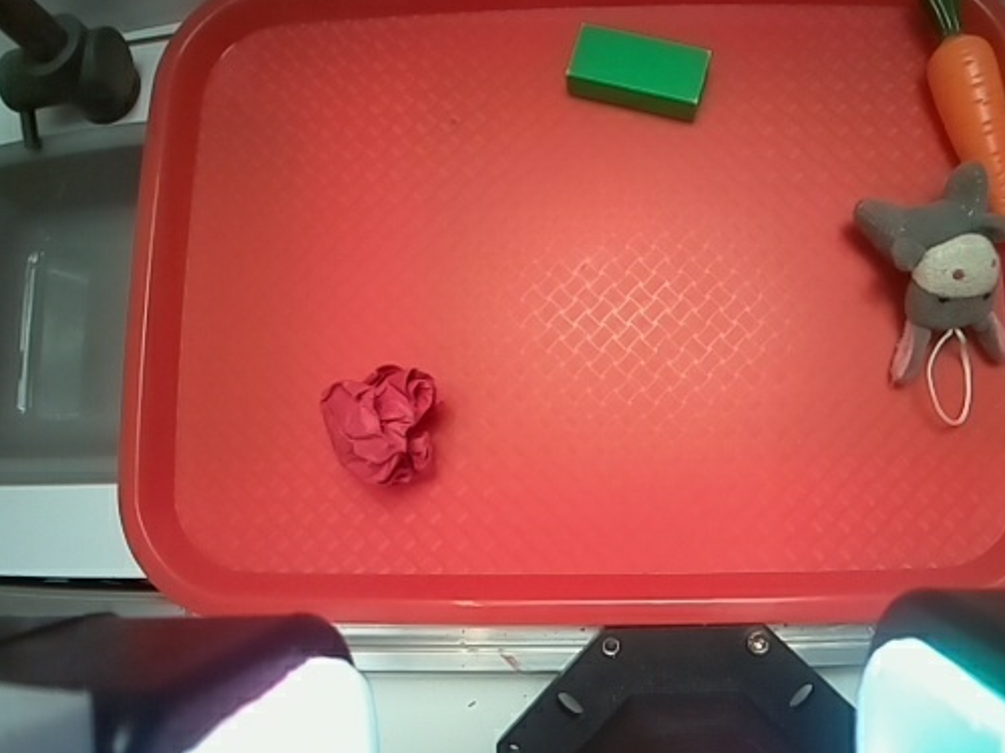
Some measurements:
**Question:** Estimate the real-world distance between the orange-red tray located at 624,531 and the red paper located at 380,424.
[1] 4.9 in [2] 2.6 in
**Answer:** [1]

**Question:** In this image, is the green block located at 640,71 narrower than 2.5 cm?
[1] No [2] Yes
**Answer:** [1]

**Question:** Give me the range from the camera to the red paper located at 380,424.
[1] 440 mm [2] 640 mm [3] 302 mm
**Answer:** [3]

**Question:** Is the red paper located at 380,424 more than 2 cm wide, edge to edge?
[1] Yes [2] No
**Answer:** [1]

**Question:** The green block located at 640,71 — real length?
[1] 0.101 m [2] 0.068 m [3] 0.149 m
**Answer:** [2]

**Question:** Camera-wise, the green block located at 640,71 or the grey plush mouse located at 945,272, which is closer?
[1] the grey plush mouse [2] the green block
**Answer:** [1]

